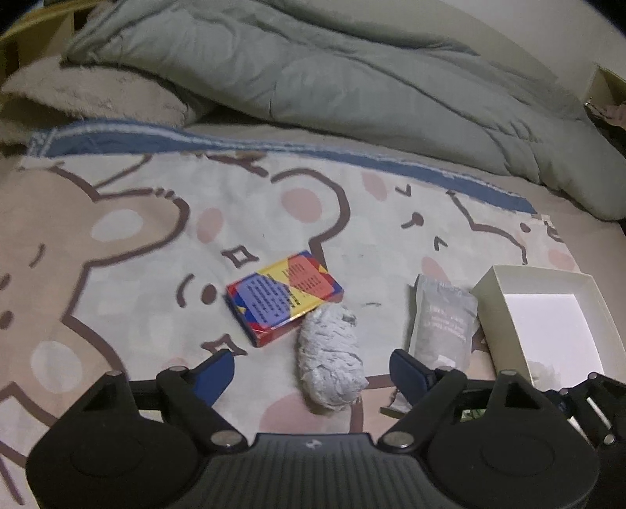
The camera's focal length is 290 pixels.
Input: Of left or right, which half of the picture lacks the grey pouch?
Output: left
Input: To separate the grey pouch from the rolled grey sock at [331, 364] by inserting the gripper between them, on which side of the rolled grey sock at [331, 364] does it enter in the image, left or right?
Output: right
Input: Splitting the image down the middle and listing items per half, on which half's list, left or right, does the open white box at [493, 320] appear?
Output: right
